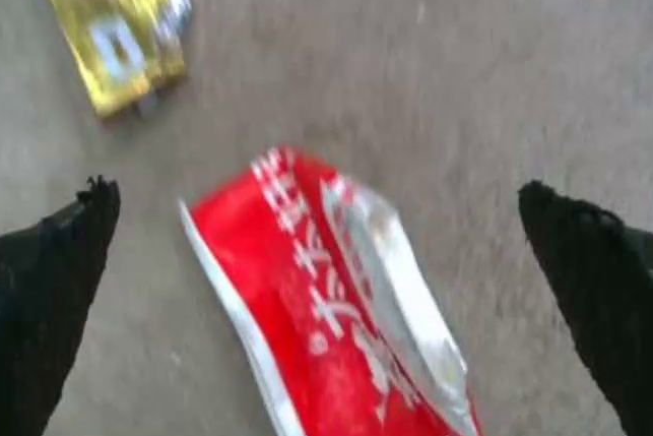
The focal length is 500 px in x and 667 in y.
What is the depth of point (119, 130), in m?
0.271
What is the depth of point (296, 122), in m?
0.276
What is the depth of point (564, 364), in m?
0.255
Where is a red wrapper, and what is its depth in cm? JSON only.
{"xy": [342, 322], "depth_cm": 23.2}
